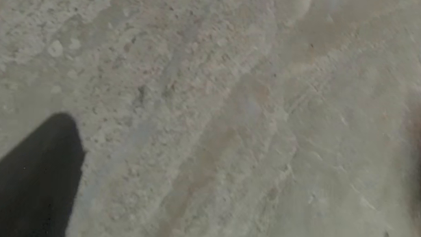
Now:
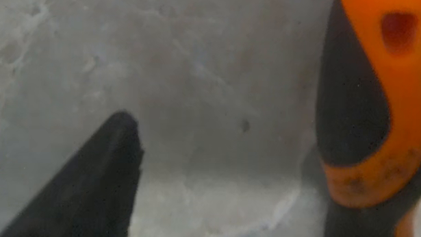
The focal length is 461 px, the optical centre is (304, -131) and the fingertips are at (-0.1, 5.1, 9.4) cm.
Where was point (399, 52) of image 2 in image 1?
out of view
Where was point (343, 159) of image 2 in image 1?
out of view
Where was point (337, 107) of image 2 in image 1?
out of view
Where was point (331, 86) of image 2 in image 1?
out of view
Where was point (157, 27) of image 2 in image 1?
[342, 176]
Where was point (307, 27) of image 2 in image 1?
[411, 173]
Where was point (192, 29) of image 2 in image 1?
[358, 176]
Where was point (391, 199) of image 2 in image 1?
out of view
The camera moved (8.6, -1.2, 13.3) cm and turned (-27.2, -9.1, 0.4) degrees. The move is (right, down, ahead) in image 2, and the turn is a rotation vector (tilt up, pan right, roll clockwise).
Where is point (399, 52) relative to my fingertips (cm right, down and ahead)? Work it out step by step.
Same point in image 1: out of view, so can't triangulate
Depth by eye ~ 8.1 cm
Right of the camera ~ 1.7 cm
Down from the camera ~ 3.0 cm
From the fingertips = (right, down, depth) - fingertips = (1.7, 3.0, 8.1) - (-0.1, 5.1, 9.4) = (1.8, -2.1, -1.3) cm
Between the fingers? no
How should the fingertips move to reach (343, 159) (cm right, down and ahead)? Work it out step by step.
Same point in image 1: out of view, so can't triangulate
Depth by eye ~ 8.5 cm
Right of the camera ~ 0.7 cm
Down from the camera ~ 5.0 cm
From the fingertips = (right, down, depth) - fingertips = (0.7, 5.0, 8.5) - (-0.1, 5.1, 9.4) = (0.8, -0.1, -0.9) cm
Between the fingers? yes
